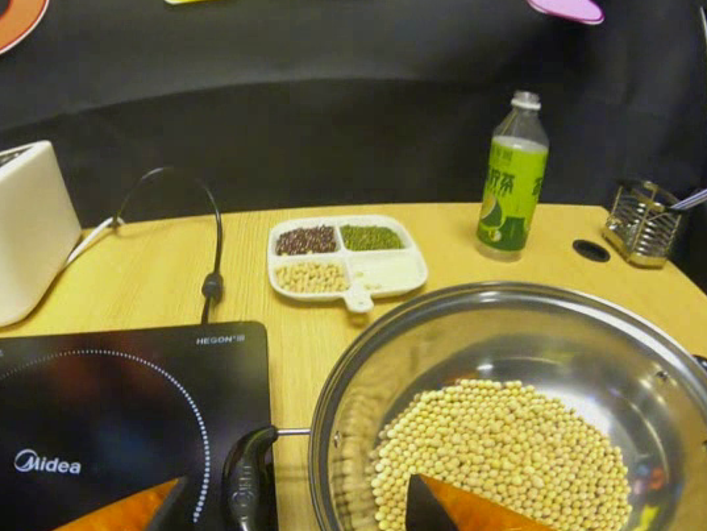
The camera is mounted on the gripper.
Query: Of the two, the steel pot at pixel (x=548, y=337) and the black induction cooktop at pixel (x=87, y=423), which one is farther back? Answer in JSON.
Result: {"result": "steel pot"}
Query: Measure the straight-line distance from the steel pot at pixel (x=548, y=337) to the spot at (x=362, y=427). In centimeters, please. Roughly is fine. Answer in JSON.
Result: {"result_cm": 15}
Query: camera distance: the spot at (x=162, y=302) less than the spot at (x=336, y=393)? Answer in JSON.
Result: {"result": false}
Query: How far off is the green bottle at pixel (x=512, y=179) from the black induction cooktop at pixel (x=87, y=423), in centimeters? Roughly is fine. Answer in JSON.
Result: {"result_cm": 41}
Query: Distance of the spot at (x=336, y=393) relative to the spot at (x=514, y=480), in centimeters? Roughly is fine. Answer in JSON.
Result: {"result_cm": 12}
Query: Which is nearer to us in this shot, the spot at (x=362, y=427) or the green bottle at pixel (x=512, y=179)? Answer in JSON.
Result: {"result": "spot at (x=362, y=427)"}
